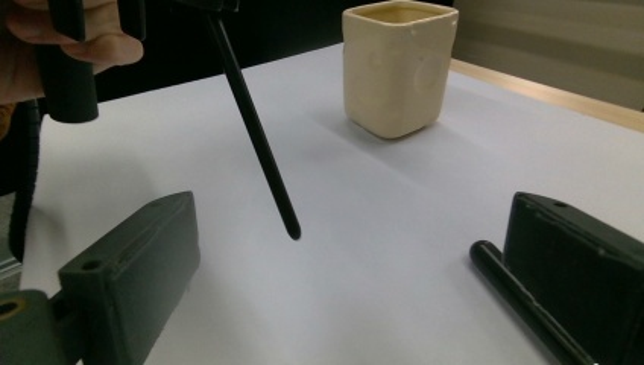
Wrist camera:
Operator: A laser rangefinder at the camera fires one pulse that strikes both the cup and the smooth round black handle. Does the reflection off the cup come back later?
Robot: yes
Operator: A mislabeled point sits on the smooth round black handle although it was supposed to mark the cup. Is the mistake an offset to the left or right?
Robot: left
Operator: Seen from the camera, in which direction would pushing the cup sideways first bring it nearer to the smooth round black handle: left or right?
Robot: left
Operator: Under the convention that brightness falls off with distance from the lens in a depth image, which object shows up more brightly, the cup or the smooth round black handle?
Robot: the smooth round black handle
